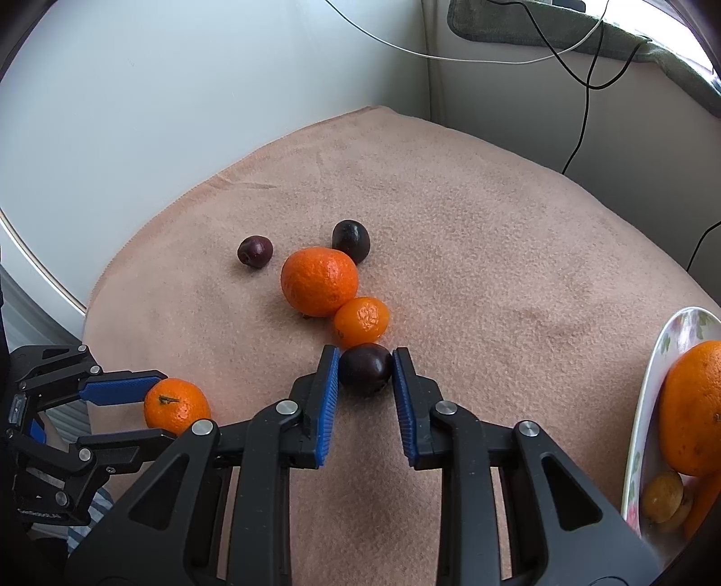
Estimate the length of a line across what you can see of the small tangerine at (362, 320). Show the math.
Real size: about 2.8 cm
Endpoints: (332, 327), (389, 314)
Apparent size = sqrt((389 - 332)^2 + (327 - 314)^2) = 58 px
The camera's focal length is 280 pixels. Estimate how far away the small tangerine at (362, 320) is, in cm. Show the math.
Distance from the camera = focal length * real size / apparent size = 280 * 2.8 / 58 = 13.5 cm
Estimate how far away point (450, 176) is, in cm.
21.1
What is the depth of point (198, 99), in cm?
19.8
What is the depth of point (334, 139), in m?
0.283
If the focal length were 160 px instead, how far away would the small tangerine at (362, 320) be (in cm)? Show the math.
Distance from the camera = focal length * real size / apparent size = 160 * 2.8 / 58 = 7.7 cm
